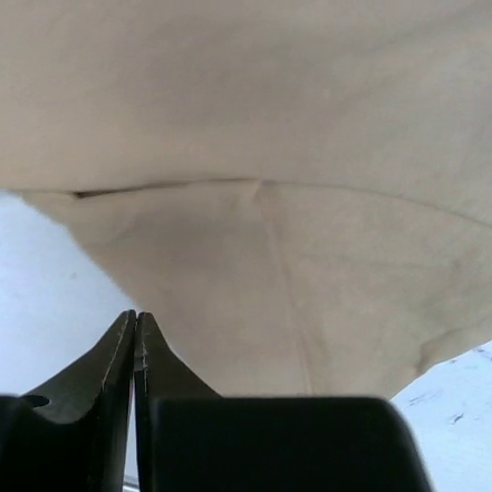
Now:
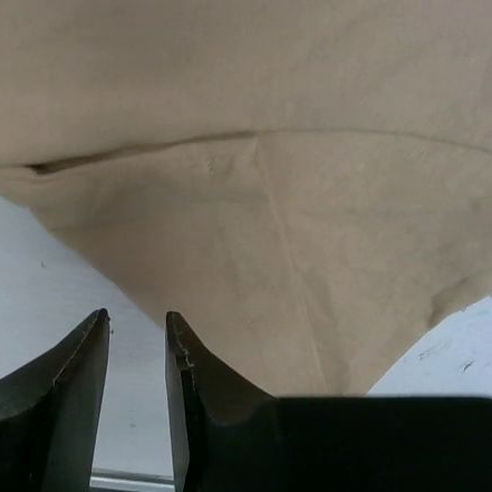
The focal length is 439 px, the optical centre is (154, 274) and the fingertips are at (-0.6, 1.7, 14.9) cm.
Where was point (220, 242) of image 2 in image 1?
[225, 271]
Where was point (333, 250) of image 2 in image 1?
[327, 291]
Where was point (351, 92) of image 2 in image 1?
[346, 155]
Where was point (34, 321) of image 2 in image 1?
[61, 324]
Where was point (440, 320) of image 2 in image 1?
[427, 368]
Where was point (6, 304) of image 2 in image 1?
[39, 305]
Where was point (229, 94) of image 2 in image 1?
[239, 148]
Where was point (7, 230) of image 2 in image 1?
[46, 243]
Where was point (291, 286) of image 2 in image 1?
[287, 319]
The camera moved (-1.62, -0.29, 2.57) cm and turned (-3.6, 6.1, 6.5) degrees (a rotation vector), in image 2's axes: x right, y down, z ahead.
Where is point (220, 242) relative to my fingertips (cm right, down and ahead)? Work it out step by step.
Same point in image 1: (225, 271)
Lens distortion: small
Without the rotation = (225, 271) rotated by (3.6, -6.1, -6.5) degrees = (176, 238)
Parallax in x = 176 - 220 = -44 px
Pixels from centre = 176 - 154 = 22 px
Depth = (focal length * move right - pixels from centre * move ahead) / parallax = (439 * (-1.62) - 22 * 2.57) / (-44) = (-711.18 - 56.54) / (-44) = -767.72 / (-44) = 17.4 cm
Right of the camera = (x - centre x) * depth / focal length = (220 - 154) * 17.4 / 439 = 2.6 cm
Down from the camera = (y - centre y) * depth / focal length = (242 - 274) * 17.4 / 439 = -1.3 cm
Offset = (right, down, depth) - fingertips = (2.6, -1.3, 17.4) - (-0.6, 1.7, 14.9) = (3.2, -3.0, 2.5) cm
Between the fingers? no
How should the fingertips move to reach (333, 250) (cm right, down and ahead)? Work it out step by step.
Same point in image 1: (327, 291)
Lens distortion: small
Without the rotation = (327, 291) rotated by (3.6, -6.1, -6.5) degrees = (274, 247)
Parallax in x = 274 - 333 = -59 px
Pixels from centre = 274 - 154 = 120 px
Depth = (focal length * move right - pixels from centre * move ahead) / parallax = (439 * (-1.62) - 120 * 2.57) / (-59) = (-711.18 - 308.4) / (-59) = -1019.58 / (-59) = 17.3 cm
Right of the camera = (x - centre x) * depth / focal length = (333 - 154) * 17.3 / 439 = 7.1 cm
Down from the camera = (y - centre y) * depth / focal length = (250 - 274) * 17.3 / 439 = -0.9 cm
Offset = (right, down, depth) - fingertips = (7.1, -0.9, 17.3) - (-0.6, 1.7, 14.9) = (7.7, -2.6, 2.4) cm
Between the fingers? no
